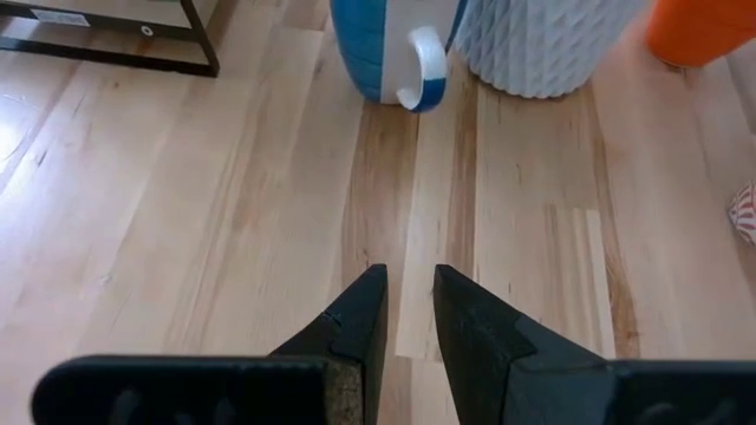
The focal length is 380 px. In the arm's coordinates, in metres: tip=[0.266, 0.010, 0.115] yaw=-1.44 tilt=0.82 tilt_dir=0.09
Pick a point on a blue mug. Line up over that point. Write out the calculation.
Blue mug: pixel (395, 33)
Going straight down, the gripper lands at: (390, 346)
Offset right in the picture ~ 0.000 m
Offset up in the picture ~ 0.154 m
Picture right, in the arm's axes = (cos(yaw), sin(yaw)) = (cos(-1.44), sin(-1.44)) = (0.130, -0.991)
Picture up, in the arm's axes = (-sin(yaw), cos(yaw)) = (0.991, 0.130)
Move = offset right * picture right + offset up * picture up = 0.000 * (0.130, -0.991) + 0.154 * (0.991, 0.130) = (0.153, 0.020) m
New position = tip + move = (0.266, 0.010) + (0.153, 0.020) = (0.419, 0.030) m
Distance to move = sqrt(0.153**2 + 0.020**2) = 0.154 m
Lined up to begin with (within 0.02 m)? 0.154 >= 0.02, so no
